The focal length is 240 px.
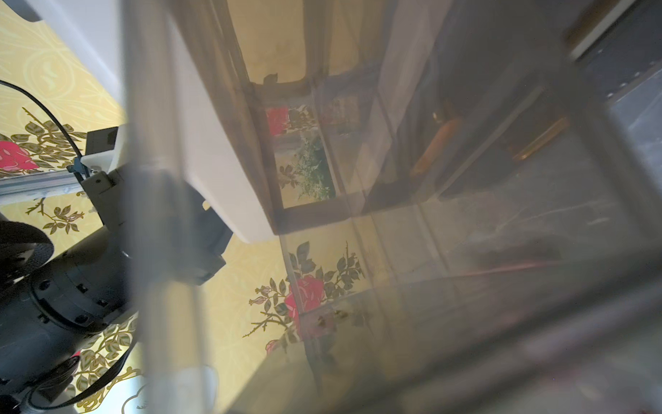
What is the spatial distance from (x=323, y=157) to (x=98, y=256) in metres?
0.159

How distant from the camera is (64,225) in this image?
1.932ft

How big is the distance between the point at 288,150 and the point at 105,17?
0.095 metres

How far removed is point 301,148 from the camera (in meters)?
0.158

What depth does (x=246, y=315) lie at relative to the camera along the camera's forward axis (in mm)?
613

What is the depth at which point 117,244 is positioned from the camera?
15.8cm

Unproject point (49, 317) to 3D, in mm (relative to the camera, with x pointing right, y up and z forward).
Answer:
(-181, -66, 158)

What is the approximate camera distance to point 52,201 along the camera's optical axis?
23.32 inches

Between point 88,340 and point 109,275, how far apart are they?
0.194 ft

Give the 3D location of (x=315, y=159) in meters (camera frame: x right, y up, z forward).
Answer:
(-0.010, 0.029, 0.163)

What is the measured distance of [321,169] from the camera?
16.7 centimetres

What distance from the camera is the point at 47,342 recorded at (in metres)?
0.163

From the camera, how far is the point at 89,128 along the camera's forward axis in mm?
484

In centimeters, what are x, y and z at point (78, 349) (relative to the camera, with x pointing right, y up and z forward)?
(-18.5, -9.7, 17.9)

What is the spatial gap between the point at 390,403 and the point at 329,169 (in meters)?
0.156

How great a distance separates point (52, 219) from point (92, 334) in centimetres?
64.2

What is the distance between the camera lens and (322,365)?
0.731 feet
